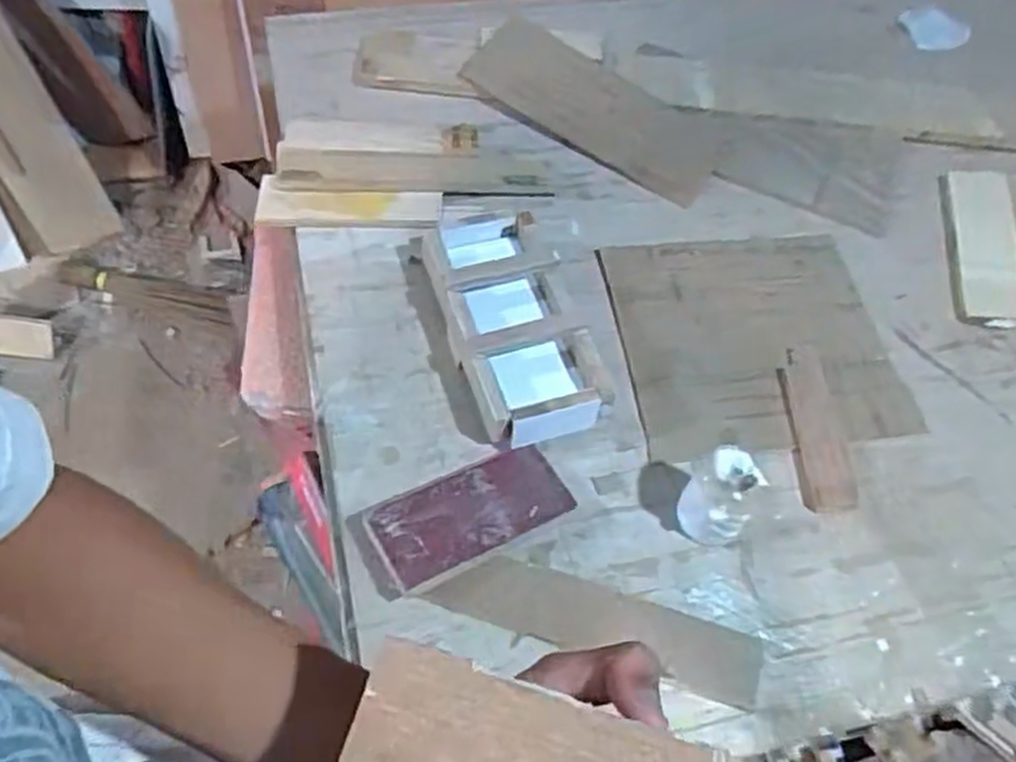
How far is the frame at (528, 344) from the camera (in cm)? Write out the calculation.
Endpoints: (466, 218), (562, 437)
Actual span ≈ 26.4 cm
Span in the image = √((562 − 466)² + (437 − 218)²) = 239 px
Focal length ≈ 790 px
Depth = focal length × actual span / span in the image = 790 × 26.4 / 239 = 87.3 cm
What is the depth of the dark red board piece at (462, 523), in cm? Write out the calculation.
Endpoints: (365, 564), (555, 471)
Actual span ≈ 20.5 cm
Span in the image = √((555 − 365)² + (564 − 471)²) = 212 px
Depth = focal length × actual span / span in the image = 790 × 20.5 / 212 = 76.4 cm
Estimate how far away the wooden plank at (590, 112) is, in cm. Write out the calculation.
Endpoints: (478, 44), (709, 180)
Actual span ≈ 37.6 cm
Span in the image = √((709 − 478)² + (180 − 44)²) = 268 px
Depth = focal length × actual span / span in the image = 790 × 37.6 / 268 = 110.8 cm
